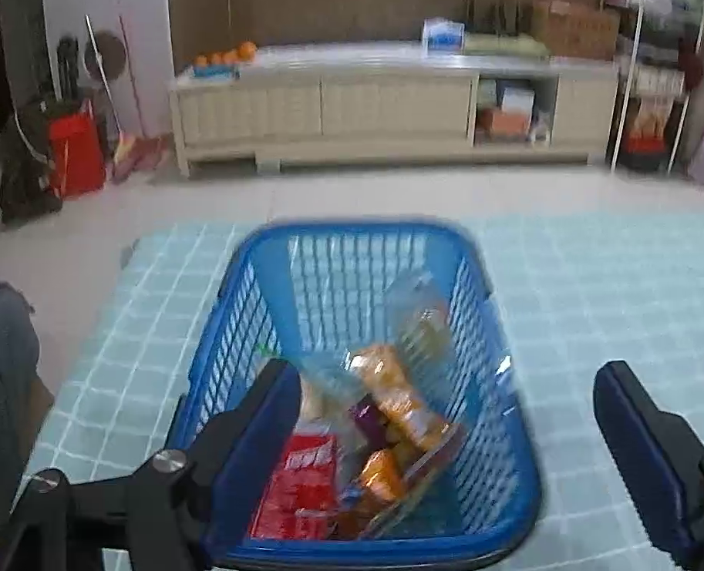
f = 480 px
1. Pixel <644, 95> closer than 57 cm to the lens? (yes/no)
No
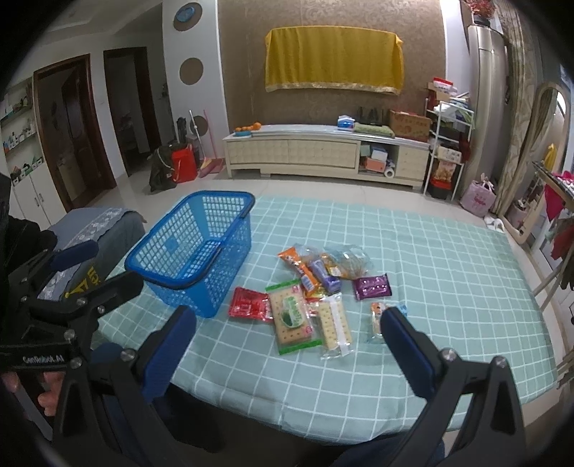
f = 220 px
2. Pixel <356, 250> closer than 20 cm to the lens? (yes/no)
No
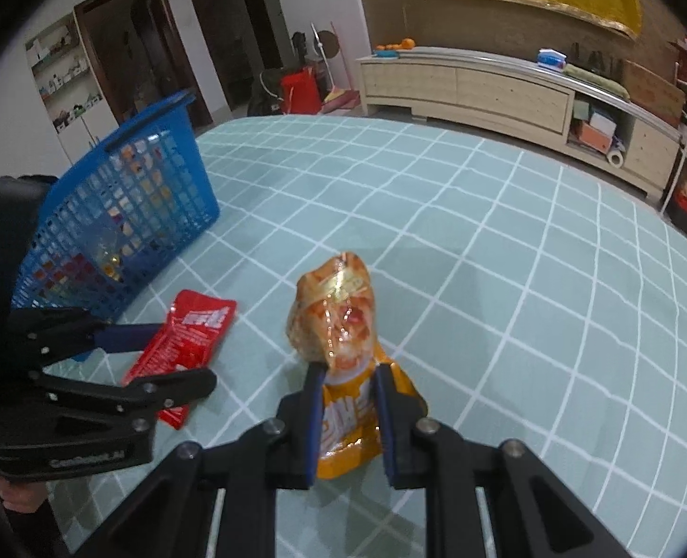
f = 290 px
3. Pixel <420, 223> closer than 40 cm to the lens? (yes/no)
Yes
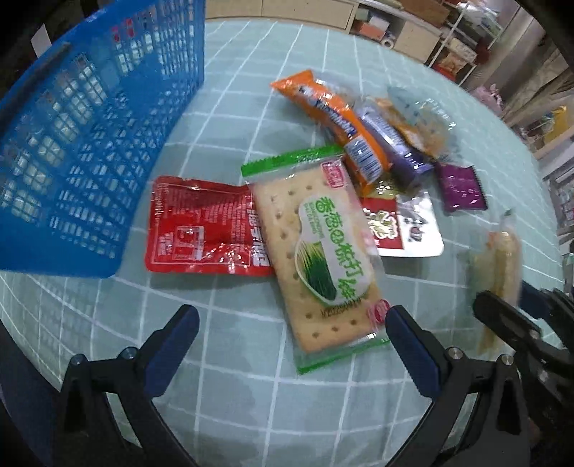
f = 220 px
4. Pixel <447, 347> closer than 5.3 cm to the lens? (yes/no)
No
